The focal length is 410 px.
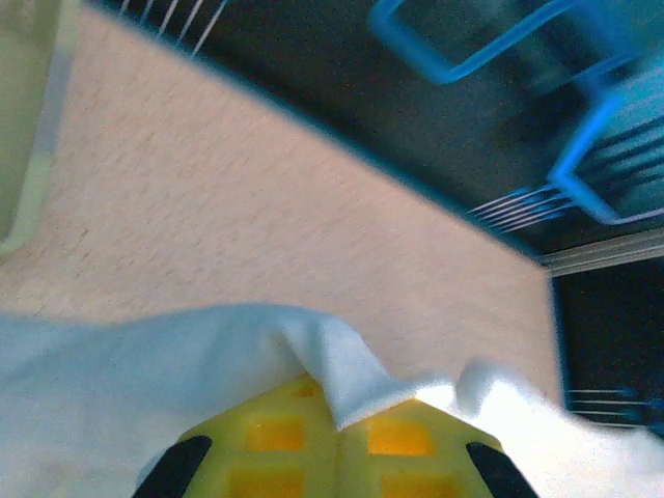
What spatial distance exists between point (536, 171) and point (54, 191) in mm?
590

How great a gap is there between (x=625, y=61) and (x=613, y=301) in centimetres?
50.5

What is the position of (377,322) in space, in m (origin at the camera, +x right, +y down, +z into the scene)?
(0.055, 0.089, 0.488)

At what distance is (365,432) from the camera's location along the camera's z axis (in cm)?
6.7

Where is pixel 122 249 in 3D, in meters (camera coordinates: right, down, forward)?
(-0.172, 0.001, 0.330)

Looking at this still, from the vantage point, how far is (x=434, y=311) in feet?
1.85

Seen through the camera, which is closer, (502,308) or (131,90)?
(131,90)

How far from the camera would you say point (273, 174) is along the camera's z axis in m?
0.45

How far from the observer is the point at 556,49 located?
40.1 cm

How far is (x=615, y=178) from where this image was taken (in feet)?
1.93

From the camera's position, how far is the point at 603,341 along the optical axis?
29.29 inches

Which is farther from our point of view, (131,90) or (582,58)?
(582,58)

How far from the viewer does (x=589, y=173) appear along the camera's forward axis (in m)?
0.58

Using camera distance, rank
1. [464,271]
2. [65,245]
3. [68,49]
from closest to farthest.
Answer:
[68,49] < [65,245] < [464,271]

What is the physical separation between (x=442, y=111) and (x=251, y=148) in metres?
0.24

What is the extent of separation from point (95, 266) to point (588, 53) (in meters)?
0.50

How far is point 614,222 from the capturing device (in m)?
0.70
